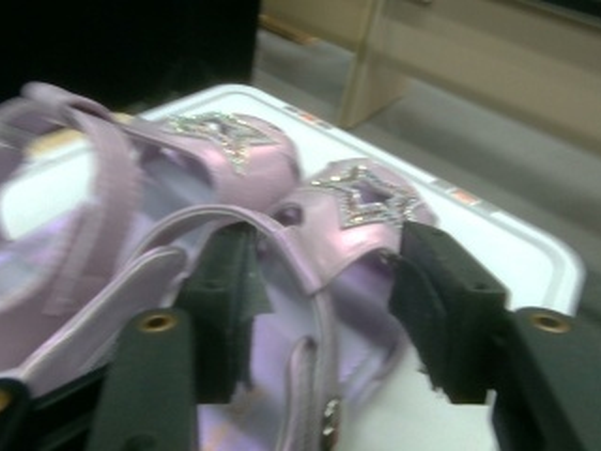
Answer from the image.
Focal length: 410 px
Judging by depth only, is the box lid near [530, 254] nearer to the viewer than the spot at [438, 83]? Yes.
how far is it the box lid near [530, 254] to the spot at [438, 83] That's roughly 141.9 cm.
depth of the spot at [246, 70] 136.9 cm, roughly.
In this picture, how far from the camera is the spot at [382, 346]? About 15.1 cm from the camera.
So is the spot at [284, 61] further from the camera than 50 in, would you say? Yes.
